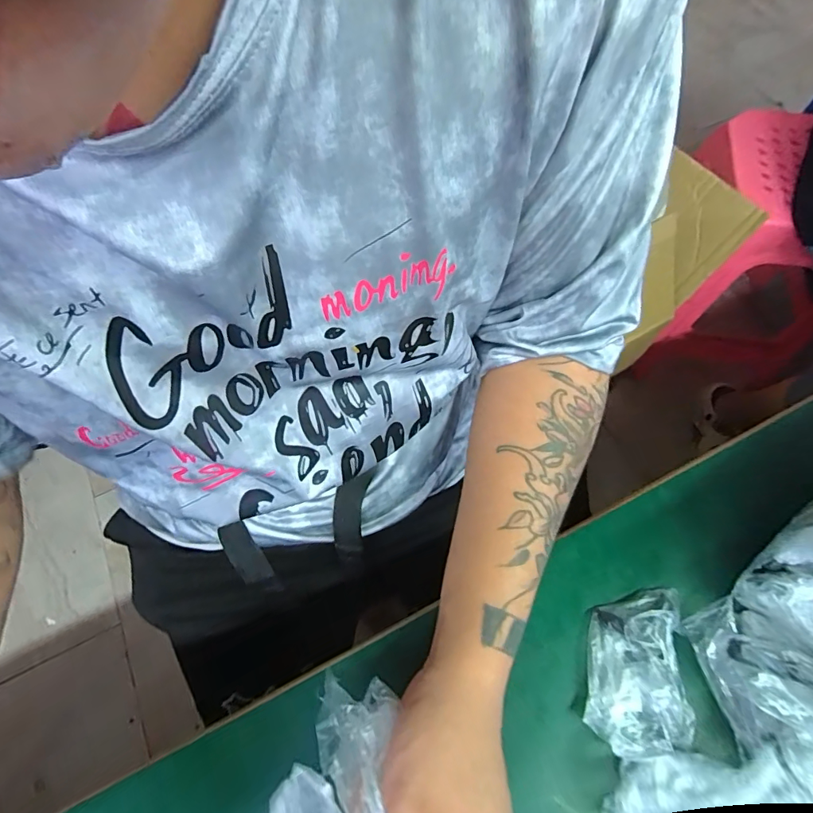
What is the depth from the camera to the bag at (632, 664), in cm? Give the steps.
Opposite edges: (639, 591), (638, 759)
Actual size parallel to the image plane ≈ 10.5 cm
Size in pixels = √((639 − 638)² + (759 − 591)²) = 168 px
Focal length ≈ 460 px
Depth = focal length × actual size ÷ size in pixels = 460 × 10.5 ÷ 168 = 28.8 cm
